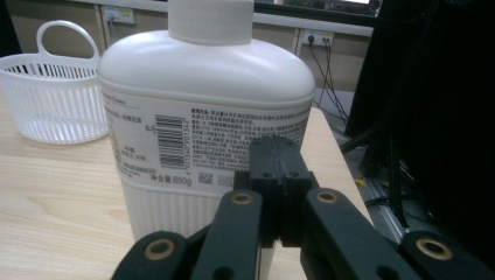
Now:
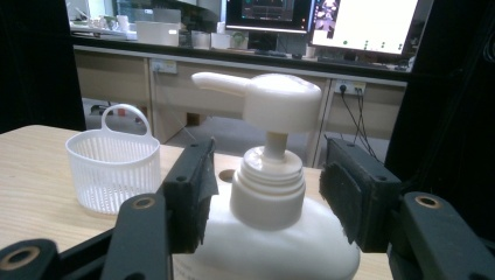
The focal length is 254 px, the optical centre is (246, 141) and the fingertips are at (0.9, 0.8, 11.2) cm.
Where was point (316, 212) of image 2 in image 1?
[267, 45]
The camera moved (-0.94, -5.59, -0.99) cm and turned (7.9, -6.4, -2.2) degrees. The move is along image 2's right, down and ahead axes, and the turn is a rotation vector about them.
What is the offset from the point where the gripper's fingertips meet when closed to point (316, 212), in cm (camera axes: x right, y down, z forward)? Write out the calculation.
In image 1: (267, 45)
Lens distortion: small
Corrected for the turn = (267, 45) rotated by (-7.9, 6.4, 2.2) degrees = (297, 83)
Shift in y = 83 - 212 = -129 px
Pixels from centre = 83 - 141 = -58 px
Depth = (focal length * move down - pixels from centre * move ahead) / shift = (254 * (-5.59) - (-58) * (-0.99)) / (-129) = (-1419.86 - 57.42) / (-129) = -1477.28 / (-129) = 11.5 cm
Right of the camera = (x - centre x) * depth / focal length = (316 - 246) * 11.5 / 254 = 3.2 cm
Down from the camera = (y - centre y) * depth / focal length = (212 - 141) * 11.5 / 254 = 3.2 cm
From the fingertips = (right, down, depth) - fingertips = (3.2, 3.2, 11.5) - (0.9, 0.8, 11.2) = (2.3, 2.4, 0.3) cm
Between the fingers? no
